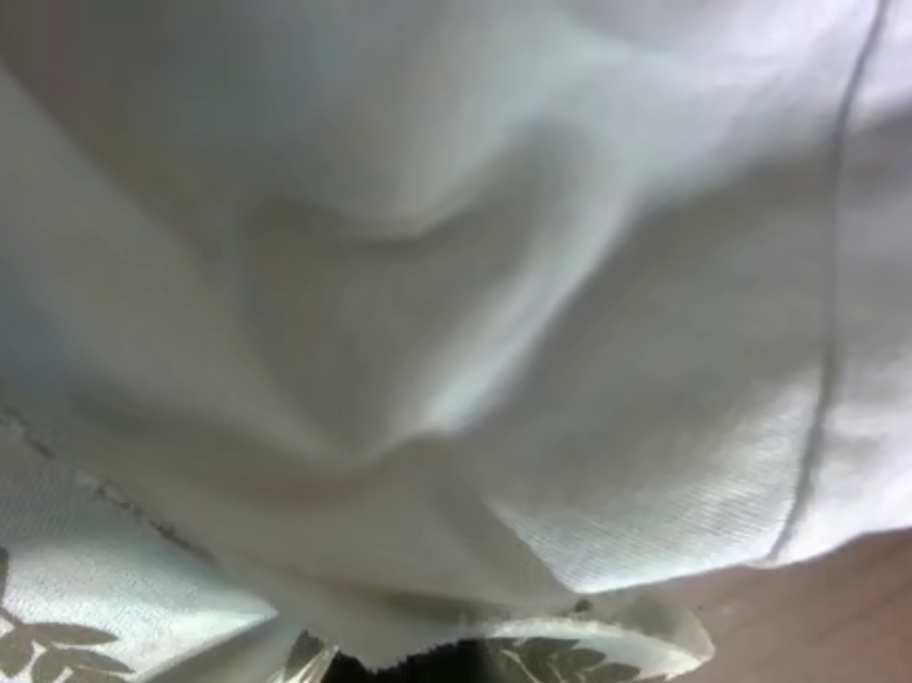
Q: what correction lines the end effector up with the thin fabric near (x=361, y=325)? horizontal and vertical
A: 0.4 cm to the left / 4.8 cm up.
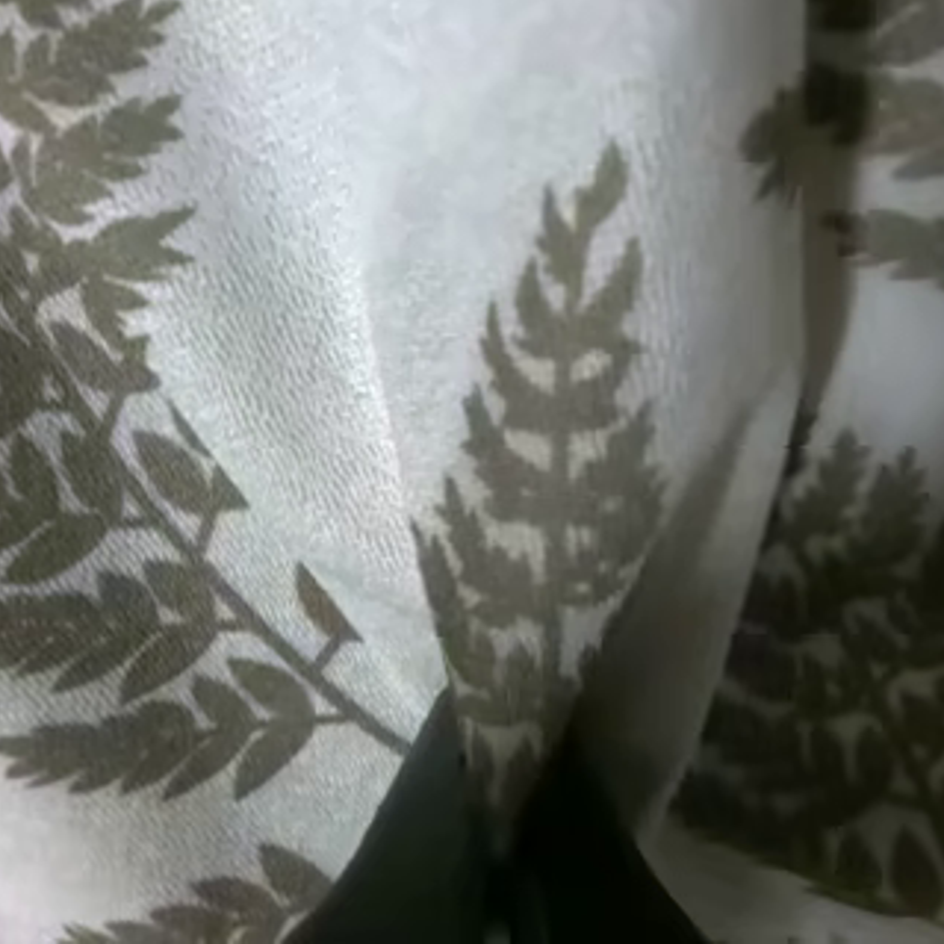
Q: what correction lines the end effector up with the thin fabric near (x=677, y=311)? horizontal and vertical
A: 1.3 cm to the right / 5.0 cm up.
